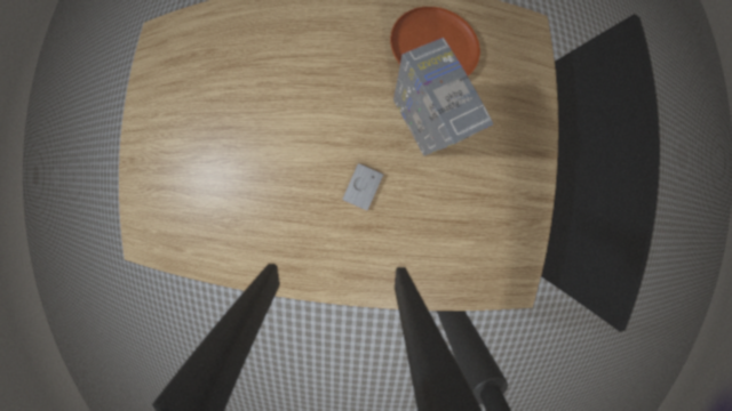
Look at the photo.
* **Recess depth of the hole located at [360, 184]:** 0.4 cm
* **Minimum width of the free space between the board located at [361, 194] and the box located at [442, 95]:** 7.1 cm
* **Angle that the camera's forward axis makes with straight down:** 7 deg
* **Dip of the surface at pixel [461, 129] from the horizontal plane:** 0 deg
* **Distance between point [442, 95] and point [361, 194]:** 22.0 cm
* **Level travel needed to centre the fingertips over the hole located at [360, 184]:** 4.1 cm
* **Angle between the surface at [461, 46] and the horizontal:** 0 deg
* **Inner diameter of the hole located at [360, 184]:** 2.2 cm
